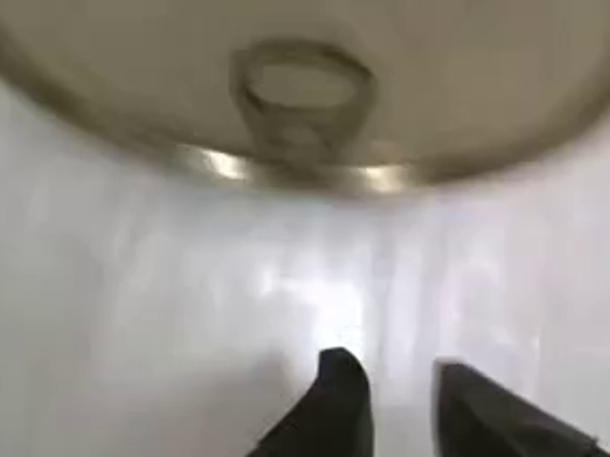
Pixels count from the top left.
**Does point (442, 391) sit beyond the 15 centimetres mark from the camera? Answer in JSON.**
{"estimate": false}

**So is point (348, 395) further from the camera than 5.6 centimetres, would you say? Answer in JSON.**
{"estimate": true}

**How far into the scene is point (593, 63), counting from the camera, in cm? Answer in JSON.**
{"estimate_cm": 14.4}

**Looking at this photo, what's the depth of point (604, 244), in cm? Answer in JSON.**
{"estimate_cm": 13.5}

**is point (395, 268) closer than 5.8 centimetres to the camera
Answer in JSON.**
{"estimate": false}

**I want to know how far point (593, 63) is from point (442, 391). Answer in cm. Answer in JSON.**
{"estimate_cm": 8.6}

